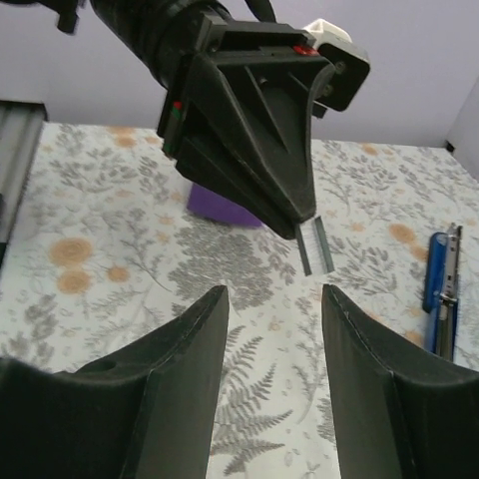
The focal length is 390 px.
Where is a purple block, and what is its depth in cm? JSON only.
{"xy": [208, 204], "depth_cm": 45.3}
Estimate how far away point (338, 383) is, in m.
0.11
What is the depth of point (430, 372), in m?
0.07
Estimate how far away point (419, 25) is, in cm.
63.7
